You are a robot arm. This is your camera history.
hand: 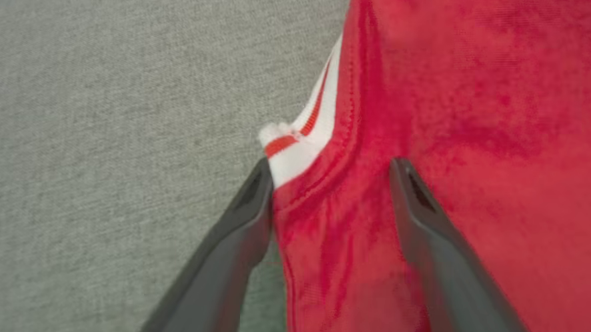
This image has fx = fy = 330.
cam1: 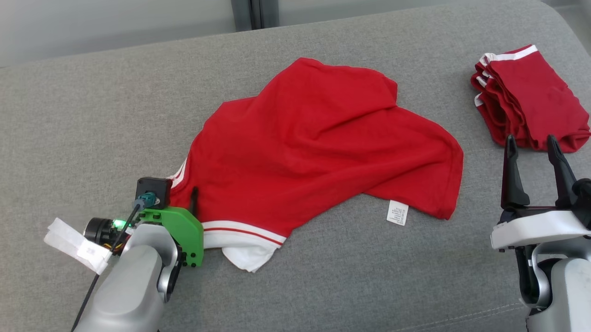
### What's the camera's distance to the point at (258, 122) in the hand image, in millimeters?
115

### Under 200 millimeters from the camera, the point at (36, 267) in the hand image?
yes

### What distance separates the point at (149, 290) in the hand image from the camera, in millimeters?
100

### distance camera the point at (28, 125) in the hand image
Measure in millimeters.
135

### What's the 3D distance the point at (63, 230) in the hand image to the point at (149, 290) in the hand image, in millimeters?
39

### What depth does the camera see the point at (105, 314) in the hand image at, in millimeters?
100

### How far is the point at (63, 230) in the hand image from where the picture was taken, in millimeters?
113

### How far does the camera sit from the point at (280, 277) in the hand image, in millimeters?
98

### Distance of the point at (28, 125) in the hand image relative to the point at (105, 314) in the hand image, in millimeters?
85

